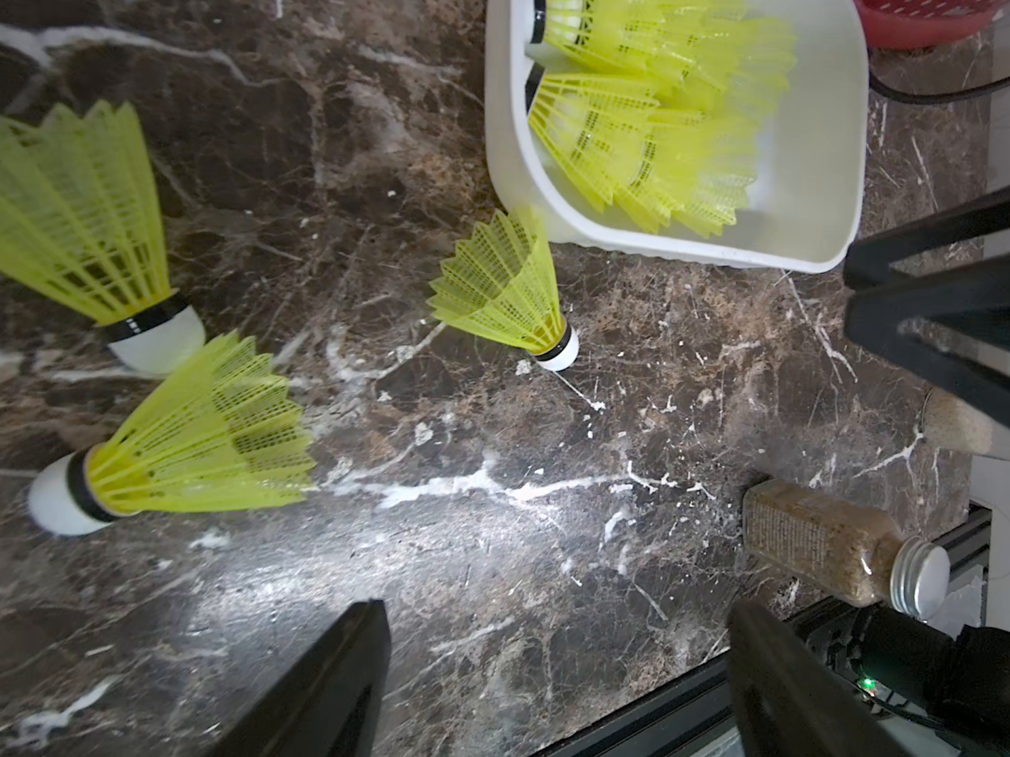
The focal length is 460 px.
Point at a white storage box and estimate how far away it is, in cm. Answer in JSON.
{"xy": [795, 230], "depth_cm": 32.3}
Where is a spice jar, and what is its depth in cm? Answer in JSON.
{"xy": [840, 544], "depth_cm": 28.9}
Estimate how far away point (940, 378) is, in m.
0.14
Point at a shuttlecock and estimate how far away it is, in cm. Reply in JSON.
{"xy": [43, 199], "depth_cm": 12.5}
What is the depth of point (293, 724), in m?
0.06
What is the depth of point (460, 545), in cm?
24.3
